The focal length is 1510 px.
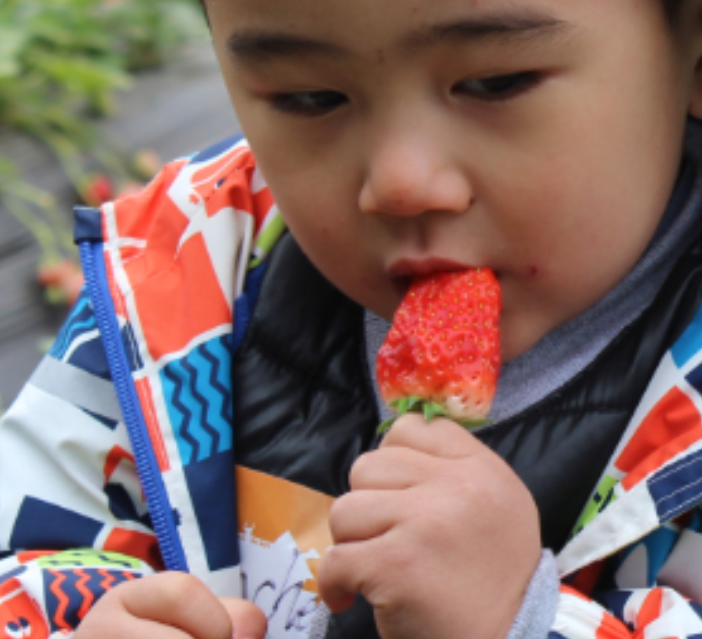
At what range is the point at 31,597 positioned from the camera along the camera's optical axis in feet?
3.83

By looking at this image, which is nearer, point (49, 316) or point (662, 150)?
point (662, 150)

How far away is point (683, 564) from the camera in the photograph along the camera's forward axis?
3.47 feet

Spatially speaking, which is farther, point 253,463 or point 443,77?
point 253,463

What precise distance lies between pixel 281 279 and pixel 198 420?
0.45 ft

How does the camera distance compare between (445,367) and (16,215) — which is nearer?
(445,367)

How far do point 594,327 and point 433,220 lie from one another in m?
0.19

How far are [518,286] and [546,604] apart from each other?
0.74ft

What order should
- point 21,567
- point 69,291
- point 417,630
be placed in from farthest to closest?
point 69,291 > point 21,567 > point 417,630

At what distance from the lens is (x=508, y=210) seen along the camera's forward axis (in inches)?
39.9

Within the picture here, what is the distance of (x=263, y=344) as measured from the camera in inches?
48.5

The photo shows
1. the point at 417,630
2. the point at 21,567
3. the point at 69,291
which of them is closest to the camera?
the point at 417,630

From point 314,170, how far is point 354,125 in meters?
0.05

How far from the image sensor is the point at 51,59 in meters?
3.22

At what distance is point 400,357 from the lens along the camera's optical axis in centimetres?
101

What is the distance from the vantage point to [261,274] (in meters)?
1.26

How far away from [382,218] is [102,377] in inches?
12.6

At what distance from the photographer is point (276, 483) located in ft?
3.92

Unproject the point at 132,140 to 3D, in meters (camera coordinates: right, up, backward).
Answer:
(-0.47, 0.38, -3.24)

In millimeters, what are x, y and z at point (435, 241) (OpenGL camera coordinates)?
(58, 53, -1024)

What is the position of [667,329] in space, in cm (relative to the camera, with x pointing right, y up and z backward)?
(24, -1, -113)

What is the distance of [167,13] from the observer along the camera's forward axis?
3.53 m

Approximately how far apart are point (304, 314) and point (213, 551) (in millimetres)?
201
